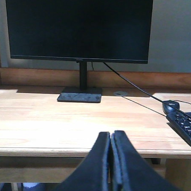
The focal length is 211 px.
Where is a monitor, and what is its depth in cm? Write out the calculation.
Pixel: (79, 28)
Edges: (10, 50), (148, 50)
Apparent span = 148 - 10 = 138 px
Actual span ≈ 53.7 cm
Distance = focal length × actual span / apparent span = 211 × 53.7 / 138 = 82.1 cm
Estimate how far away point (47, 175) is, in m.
0.572
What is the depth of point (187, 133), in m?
0.581
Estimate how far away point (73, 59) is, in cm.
82.7
